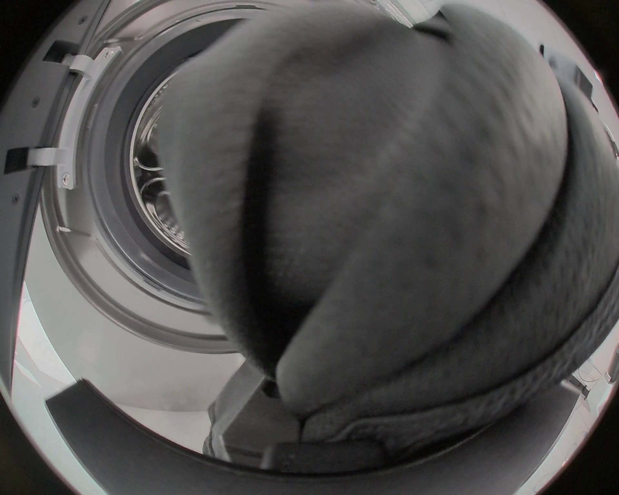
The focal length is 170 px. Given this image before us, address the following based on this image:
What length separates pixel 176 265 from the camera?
0.548 ft
